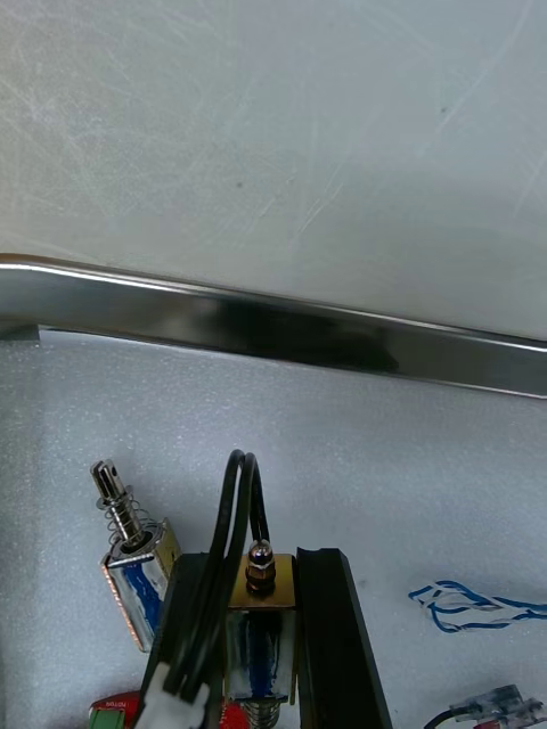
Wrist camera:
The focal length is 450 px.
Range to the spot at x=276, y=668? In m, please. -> around 0.089 meters
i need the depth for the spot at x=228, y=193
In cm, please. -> around 10.5 centimeters
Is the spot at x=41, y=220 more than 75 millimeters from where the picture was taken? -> yep
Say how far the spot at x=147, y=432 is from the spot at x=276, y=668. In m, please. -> around 0.061 meters
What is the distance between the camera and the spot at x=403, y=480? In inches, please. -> around 5.0 inches
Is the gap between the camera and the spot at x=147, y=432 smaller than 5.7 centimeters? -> nope
